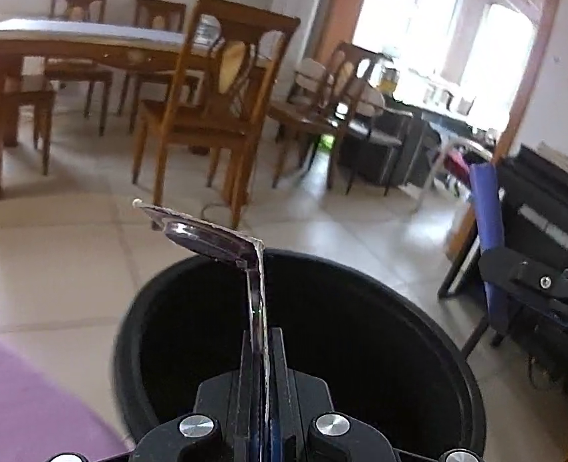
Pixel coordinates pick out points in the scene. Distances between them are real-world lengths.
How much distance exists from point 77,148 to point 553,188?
257.3 cm

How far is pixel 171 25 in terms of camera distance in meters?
3.009

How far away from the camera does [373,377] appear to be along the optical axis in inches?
15.93

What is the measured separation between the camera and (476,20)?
4148 mm

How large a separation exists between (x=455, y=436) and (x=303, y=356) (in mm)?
187

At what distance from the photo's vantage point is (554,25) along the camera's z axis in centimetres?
177.6

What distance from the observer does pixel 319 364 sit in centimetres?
42.5

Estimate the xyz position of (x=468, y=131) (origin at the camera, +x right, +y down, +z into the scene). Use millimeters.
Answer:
(1829, -992, 3747)

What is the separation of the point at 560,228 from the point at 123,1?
3234mm

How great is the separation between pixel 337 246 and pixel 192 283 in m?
1.901

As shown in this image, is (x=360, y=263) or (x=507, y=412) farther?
(x=360, y=263)

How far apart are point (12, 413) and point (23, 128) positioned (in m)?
2.809

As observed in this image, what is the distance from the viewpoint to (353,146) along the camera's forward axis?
3.034 metres

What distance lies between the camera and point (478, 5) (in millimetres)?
4062

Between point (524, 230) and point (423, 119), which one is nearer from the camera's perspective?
point (524, 230)

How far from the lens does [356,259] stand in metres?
2.123

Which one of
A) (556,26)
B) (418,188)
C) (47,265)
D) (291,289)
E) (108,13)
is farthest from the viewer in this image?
(418,188)

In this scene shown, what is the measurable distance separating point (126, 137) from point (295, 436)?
2836mm

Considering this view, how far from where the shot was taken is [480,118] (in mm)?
4194

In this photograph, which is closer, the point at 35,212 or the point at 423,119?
the point at 35,212

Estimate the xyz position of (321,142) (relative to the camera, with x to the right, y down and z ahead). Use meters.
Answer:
(0.318, -0.745, 3.454)

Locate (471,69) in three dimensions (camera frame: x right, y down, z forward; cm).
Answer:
(224.1, -192.2, 430.5)

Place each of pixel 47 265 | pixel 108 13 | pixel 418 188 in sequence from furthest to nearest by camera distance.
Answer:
pixel 418 188 > pixel 108 13 > pixel 47 265
